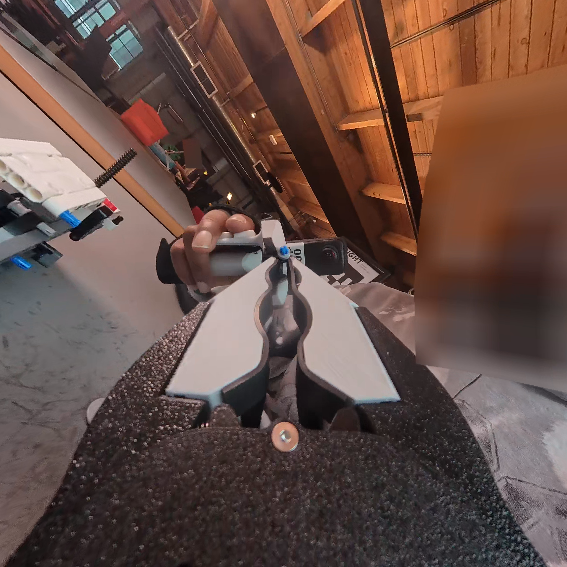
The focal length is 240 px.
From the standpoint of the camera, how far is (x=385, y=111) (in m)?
2.753

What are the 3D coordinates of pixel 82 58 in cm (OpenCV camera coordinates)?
(-188.0, -210.5, 222.9)

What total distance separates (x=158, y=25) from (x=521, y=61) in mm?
6053

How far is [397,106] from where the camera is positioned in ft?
8.675

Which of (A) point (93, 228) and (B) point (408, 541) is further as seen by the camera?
(A) point (93, 228)

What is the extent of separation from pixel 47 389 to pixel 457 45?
3451 millimetres

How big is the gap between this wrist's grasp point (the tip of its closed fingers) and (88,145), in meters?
0.613

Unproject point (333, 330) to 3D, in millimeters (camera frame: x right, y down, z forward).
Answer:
(18, 17, 85)

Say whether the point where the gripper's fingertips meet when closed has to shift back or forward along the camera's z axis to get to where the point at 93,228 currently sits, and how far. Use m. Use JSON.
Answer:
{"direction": "forward", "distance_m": 0.040}

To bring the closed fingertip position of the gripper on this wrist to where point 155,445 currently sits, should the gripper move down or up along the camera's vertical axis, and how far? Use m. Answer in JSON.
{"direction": "down", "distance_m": 0.051}

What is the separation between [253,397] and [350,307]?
49 millimetres

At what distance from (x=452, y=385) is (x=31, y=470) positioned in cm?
33.0

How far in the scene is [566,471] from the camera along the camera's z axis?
0.601 feet

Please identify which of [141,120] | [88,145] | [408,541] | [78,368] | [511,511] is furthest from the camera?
[141,120]

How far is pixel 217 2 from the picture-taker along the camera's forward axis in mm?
2956

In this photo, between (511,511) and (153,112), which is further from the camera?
(153,112)

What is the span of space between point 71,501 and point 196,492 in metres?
0.025

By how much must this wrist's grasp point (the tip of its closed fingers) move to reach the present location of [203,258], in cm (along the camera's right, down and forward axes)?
(-7.7, -0.9, 7.8)

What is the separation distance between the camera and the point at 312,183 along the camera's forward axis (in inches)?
167.67

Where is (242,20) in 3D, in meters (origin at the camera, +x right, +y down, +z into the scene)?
(-0.532, -3.376, 3.051)

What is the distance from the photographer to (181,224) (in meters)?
0.677

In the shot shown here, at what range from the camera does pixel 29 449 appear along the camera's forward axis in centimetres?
11.3

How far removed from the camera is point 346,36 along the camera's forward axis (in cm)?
295.9

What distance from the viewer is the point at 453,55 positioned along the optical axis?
2224 millimetres

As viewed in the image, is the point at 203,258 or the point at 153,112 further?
the point at 153,112

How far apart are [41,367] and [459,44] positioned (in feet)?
11.246

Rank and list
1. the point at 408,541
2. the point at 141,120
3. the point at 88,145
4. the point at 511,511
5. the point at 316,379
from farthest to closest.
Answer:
the point at 141,120, the point at 88,145, the point at 511,511, the point at 316,379, the point at 408,541
